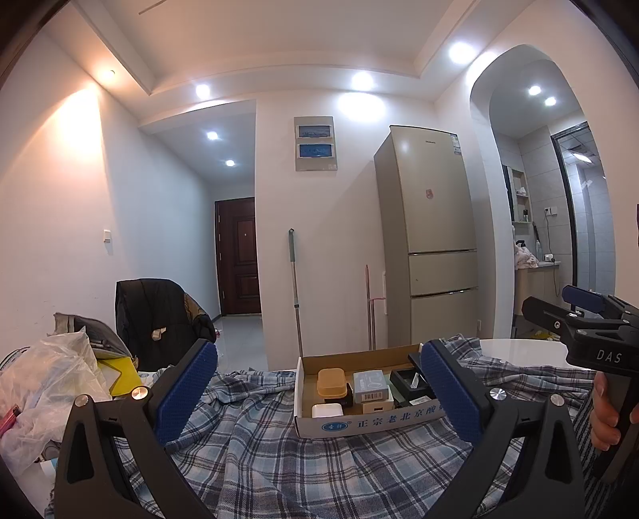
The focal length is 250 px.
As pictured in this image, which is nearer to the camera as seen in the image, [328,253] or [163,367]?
[163,367]

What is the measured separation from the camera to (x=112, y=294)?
147.2cm

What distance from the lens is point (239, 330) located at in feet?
11.178

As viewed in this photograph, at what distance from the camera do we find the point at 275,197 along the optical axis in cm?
177.3

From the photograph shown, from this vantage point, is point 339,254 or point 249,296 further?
point 249,296

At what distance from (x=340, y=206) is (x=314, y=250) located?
1.284ft

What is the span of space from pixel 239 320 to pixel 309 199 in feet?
9.503

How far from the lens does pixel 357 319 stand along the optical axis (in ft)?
5.949

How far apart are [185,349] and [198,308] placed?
27.9cm

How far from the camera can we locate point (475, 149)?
1.478 meters

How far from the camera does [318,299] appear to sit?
5.895 ft

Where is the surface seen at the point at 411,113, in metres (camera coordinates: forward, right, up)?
(1.837, 0.857, 1.462)

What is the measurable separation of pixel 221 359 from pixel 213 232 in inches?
106.89

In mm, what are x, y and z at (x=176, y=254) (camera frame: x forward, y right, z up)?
(2767, -1834, 190)

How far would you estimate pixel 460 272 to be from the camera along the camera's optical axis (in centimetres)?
136.8

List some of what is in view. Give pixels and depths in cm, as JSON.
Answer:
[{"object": "grey-blue packet", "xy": [370, 386], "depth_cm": 31.3}, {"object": "fridge", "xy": [431, 240], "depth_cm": 134.8}, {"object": "black jacket", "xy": [160, 319], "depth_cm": 121.3}, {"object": "plaid cloth", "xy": [280, 459], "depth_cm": 21.9}, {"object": "shallow cardboard box", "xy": [340, 425], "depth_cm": 25.7}, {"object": "orange container", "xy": [330, 382], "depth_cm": 32.5}]

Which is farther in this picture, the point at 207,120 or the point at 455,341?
the point at 207,120

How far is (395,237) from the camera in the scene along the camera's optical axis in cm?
154.8
